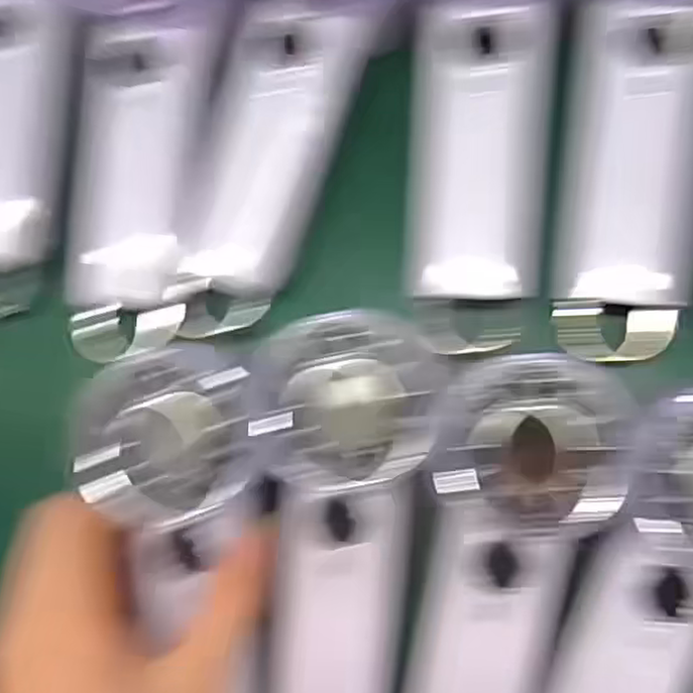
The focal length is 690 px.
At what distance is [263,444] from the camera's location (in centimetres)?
23.8

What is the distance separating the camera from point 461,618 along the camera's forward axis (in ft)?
0.801

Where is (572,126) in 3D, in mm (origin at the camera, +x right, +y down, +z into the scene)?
(90, -87, 274)

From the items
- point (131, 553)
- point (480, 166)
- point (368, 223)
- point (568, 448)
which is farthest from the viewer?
point (368, 223)

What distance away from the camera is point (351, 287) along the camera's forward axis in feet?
1.054

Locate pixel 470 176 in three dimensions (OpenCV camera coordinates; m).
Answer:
(0.051, -0.070, 0.284)

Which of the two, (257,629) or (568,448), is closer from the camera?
(568,448)

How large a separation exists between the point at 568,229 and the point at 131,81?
191 mm

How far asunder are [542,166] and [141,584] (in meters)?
0.223

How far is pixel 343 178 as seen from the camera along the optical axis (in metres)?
0.318

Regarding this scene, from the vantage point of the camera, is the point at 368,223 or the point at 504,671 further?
the point at 368,223

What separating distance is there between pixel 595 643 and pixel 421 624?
6.3 centimetres

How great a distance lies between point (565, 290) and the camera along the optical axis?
0.275 m

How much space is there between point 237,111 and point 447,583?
20.5 cm

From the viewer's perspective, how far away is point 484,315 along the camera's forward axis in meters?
0.282

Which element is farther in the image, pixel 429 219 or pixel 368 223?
pixel 368 223

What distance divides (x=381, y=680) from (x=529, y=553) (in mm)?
77

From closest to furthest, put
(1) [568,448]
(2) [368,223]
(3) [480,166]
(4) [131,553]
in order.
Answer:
1. (1) [568,448]
2. (4) [131,553]
3. (3) [480,166]
4. (2) [368,223]

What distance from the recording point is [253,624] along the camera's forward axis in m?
0.259

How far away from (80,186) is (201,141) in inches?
2.20

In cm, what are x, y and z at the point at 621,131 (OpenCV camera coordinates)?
(10.8, -8.4, 26.9)

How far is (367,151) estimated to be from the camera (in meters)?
0.319

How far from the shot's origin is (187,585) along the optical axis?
25.6 cm
